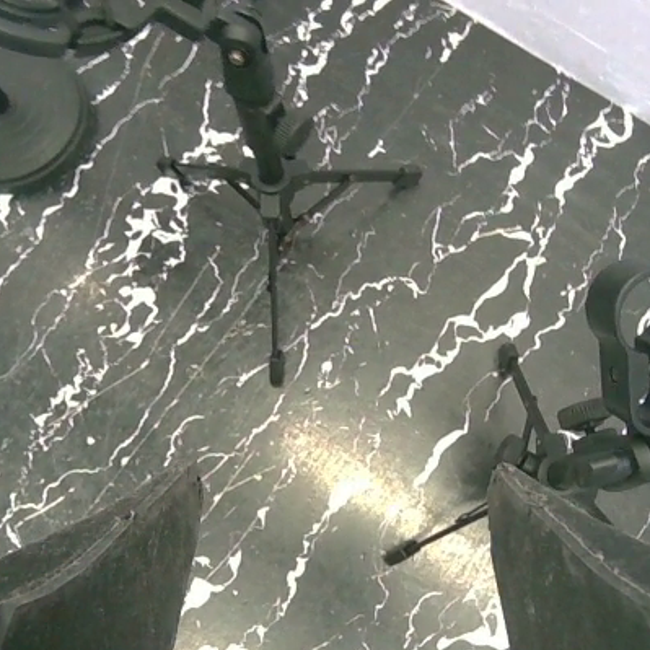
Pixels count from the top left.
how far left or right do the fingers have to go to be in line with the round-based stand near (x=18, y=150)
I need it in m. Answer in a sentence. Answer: Seen from the wrist camera, the round-based stand near (x=18, y=150) is offset from the fingertips by 0.228 m left.
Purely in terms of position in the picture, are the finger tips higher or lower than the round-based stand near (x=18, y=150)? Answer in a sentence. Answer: The finger tips are lower in the picture.
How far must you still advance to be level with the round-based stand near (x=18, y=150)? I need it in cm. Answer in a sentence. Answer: Along where the gripper points, the separation between its tips and the round-based stand near (x=18, y=150) is 33.2 cm.
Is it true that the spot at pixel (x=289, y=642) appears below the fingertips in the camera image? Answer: Yes.
